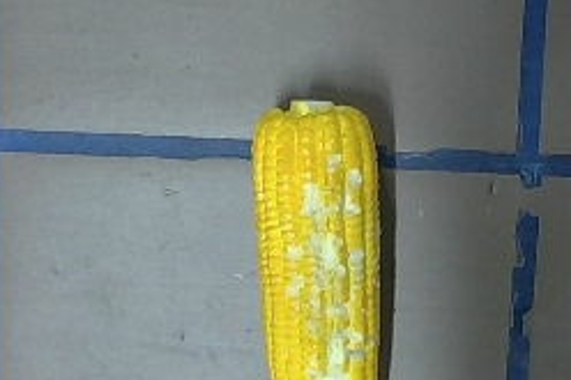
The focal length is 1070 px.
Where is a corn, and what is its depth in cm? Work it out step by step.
Pixel: (318, 210)
Edge pixels: (264, 315), (379, 309)
Apparent span = √((379 - 264)² + (315 - 309)²) = 115 px
Real span ≈ 4.7 cm
Distance from the camera = focal length × real span / apparent span = 1070 × 4.7 / 115 = 43.7 cm
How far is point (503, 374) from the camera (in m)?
0.478
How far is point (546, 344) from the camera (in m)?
0.476
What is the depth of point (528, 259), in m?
0.471
